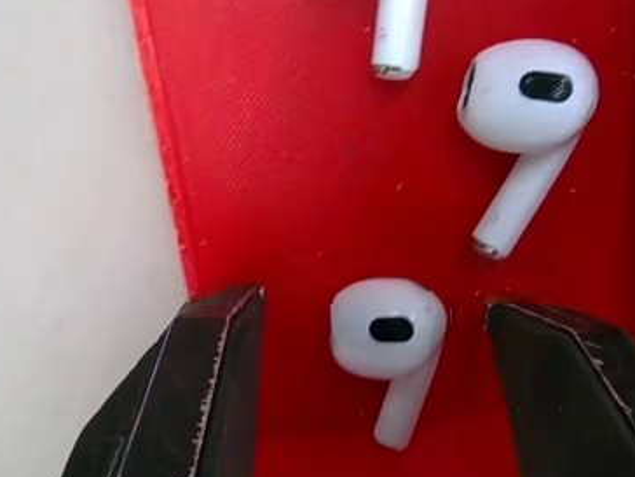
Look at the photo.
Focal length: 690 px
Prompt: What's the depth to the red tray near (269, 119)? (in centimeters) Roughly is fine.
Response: 10 centimeters

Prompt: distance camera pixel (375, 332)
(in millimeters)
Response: 100 millimeters

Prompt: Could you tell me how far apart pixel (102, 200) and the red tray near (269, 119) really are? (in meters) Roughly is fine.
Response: 0.03 meters

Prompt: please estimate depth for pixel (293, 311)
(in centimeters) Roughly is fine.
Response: 11 centimeters

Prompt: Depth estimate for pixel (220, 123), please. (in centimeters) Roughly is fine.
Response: 10 centimeters

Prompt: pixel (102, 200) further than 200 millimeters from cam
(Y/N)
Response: N

